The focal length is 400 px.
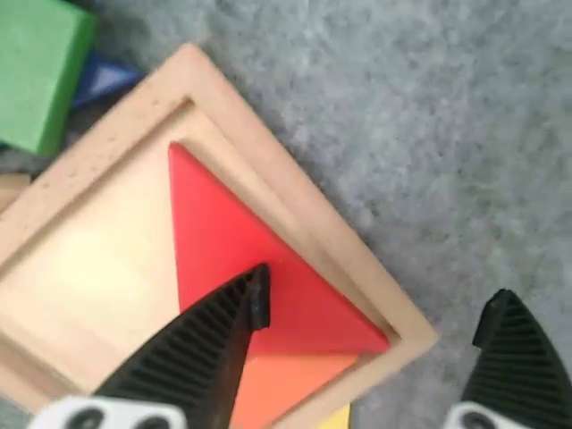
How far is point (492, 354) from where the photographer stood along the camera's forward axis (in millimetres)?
91

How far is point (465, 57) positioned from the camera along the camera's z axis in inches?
4.46

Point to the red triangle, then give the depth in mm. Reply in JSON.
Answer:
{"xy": [224, 242], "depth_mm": 119}

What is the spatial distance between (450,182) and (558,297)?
64 mm

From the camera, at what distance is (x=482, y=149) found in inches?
4.86

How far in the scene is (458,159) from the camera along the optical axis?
124mm

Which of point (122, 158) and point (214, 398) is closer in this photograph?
point (214, 398)

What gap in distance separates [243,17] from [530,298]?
5.23 inches

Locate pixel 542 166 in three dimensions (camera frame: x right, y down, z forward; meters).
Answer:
(0.078, -0.015, 0.127)

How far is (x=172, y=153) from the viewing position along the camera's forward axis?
108 mm

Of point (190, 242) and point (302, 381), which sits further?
point (302, 381)

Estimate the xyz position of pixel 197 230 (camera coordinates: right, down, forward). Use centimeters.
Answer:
(-2.8, 0.4, 11.7)

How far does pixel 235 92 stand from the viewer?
105 millimetres

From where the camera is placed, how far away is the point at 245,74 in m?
0.110

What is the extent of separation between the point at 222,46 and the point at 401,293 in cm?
9.1

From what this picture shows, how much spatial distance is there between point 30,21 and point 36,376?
0.110 meters

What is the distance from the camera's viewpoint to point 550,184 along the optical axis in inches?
5.10

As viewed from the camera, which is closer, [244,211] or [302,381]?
[244,211]
